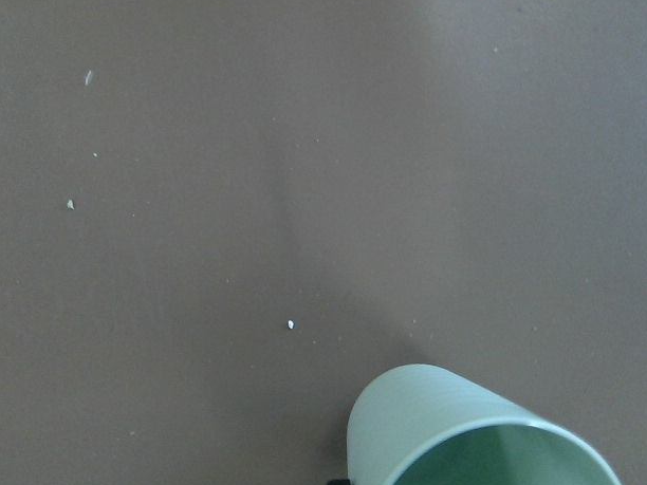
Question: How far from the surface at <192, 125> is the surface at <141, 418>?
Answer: My estimate is 0.134 m.

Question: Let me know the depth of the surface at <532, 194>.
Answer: About 0.226 m.

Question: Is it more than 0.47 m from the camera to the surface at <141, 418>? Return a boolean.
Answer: false

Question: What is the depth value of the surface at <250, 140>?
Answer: About 0.228 m from the camera.

